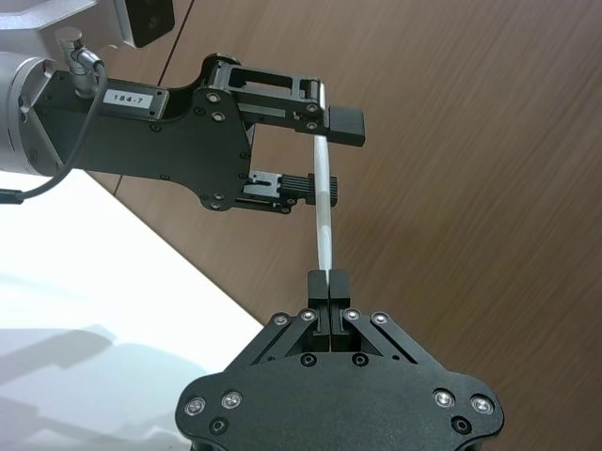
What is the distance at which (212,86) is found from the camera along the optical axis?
159mm

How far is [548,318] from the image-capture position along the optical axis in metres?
0.415

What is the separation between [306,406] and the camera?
10.4cm

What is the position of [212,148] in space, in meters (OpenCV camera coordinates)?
(-0.046, -0.039, 0.190)

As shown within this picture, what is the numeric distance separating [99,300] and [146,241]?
18.3cm

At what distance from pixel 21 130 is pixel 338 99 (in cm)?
43.7

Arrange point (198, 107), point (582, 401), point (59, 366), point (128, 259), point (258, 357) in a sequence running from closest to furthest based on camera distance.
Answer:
point (258, 357), point (198, 107), point (59, 366), point (582, 401), point (128, 259)

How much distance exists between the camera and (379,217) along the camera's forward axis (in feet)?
1.663

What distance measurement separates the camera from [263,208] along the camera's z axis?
23.8 centimetres

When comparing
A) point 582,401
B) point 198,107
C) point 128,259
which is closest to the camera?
point 198,107

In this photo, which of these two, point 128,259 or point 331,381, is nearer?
point 331,381

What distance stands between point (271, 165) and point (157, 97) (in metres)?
0.395

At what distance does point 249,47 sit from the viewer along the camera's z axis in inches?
24.20

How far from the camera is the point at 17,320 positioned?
34.4 cm

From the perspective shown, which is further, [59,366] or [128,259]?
[128,259]

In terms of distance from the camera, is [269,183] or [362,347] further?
[269,183]

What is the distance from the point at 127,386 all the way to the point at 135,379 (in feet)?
0.040

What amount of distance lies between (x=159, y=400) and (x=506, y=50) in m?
0.546

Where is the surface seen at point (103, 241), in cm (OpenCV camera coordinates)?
(-29.0, 2.3, 53.6)

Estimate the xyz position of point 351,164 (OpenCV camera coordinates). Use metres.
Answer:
(0.070, -0.086, 0.530)

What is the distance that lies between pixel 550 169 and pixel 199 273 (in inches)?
19.67

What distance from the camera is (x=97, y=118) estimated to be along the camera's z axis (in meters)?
0.174

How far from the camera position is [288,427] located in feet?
0.321
